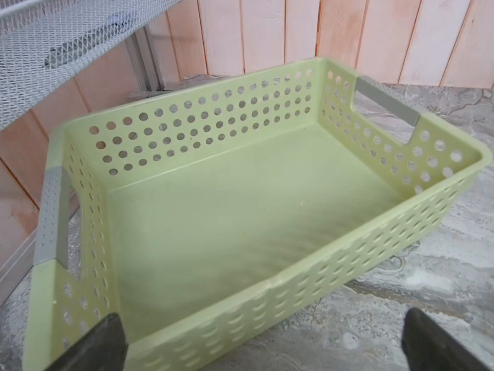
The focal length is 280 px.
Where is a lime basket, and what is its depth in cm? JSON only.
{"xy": [303, 276], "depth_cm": 15.4}
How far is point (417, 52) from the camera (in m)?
0.43
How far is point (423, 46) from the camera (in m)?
0.42
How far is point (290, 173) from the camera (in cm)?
30.9
